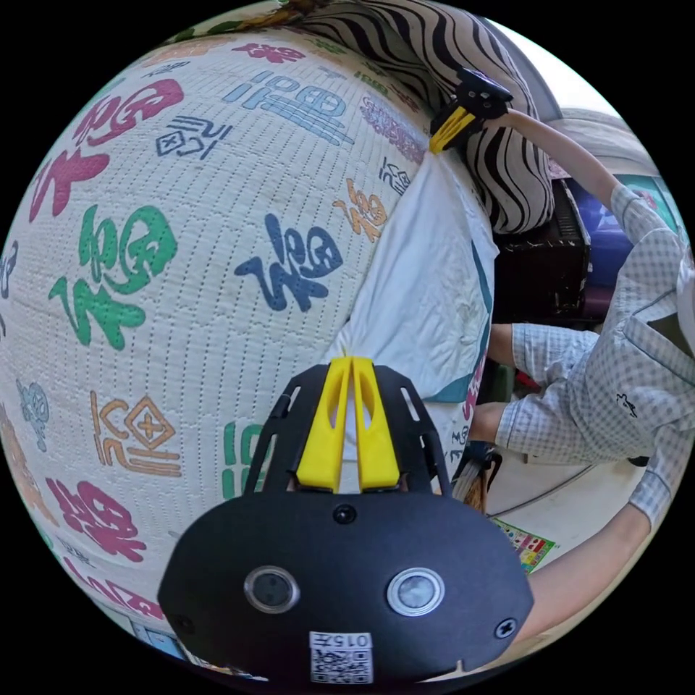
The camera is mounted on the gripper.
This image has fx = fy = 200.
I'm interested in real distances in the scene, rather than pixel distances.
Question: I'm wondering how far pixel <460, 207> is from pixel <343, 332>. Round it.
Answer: 0.39 m

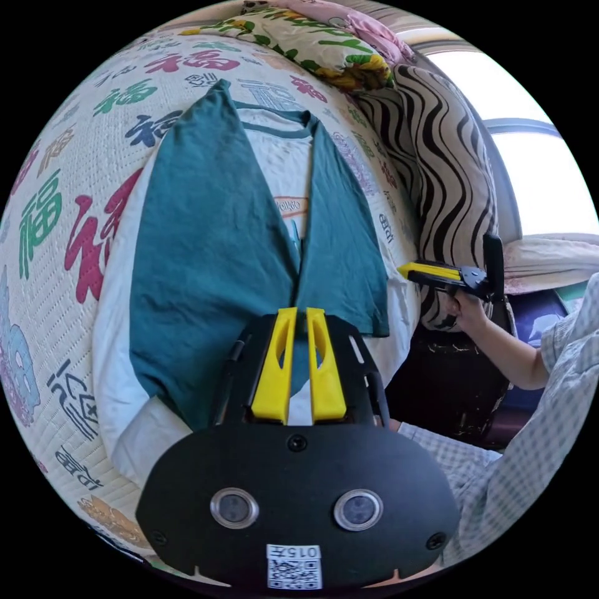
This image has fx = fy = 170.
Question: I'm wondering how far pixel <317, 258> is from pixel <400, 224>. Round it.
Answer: 0.37 m

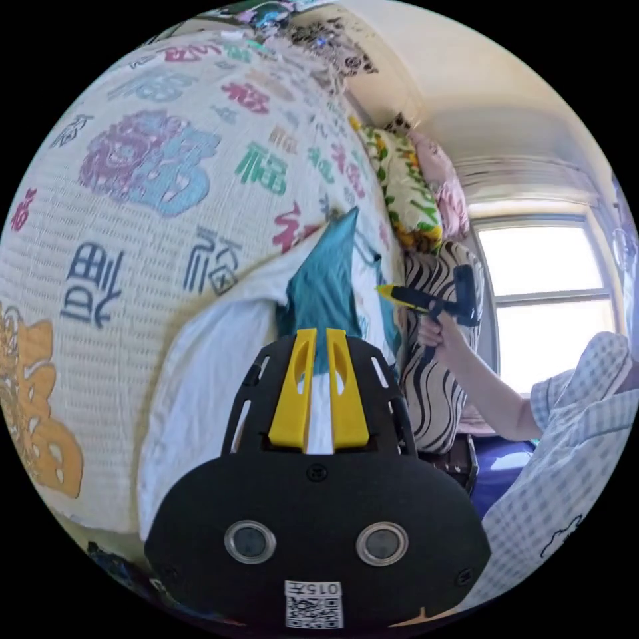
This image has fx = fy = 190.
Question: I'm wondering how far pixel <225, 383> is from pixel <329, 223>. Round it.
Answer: 0.33 m

